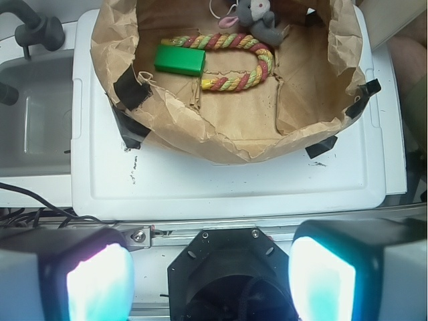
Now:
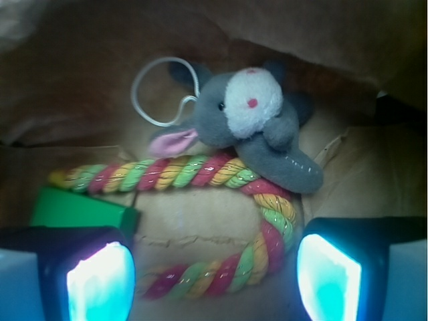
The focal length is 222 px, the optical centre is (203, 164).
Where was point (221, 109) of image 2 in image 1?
[249, 7]
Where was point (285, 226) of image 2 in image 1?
[268, 60]
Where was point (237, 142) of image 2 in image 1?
[252, 23]
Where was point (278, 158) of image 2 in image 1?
[267, 29]
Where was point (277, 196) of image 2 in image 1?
[265, 49]
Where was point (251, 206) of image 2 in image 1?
[253, 57]
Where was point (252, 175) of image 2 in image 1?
[256, 41]
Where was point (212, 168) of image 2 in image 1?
[240, 37]
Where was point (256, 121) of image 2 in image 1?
[261, 12]
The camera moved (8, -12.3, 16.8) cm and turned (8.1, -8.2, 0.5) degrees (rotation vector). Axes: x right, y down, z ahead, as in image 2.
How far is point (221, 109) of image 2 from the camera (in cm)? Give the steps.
In image 1: (249, 7)
Lens distortion: too large to triangulate
Depth by eye: about 9.3 cm
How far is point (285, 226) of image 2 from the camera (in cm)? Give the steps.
In image 1: (268, 60)
Lens distortion: small
With the camera's turn undone = (268, 60) rotated by (-8.1, 8.2, -0.5) degrees = (299, 91)
Shift in y = 91 - 226 = -135 px
Pixels from centre = 91 - 164 = -73 px
Depth = (focal length * move down - pixels from centre * move ahead) / shift = (222 * (-12.3) - (-73) * 16.8) / (-135) = (-2730.6 - (-1226.4)) / (-135) = -1504.2 / (-135) = 11.1 cm
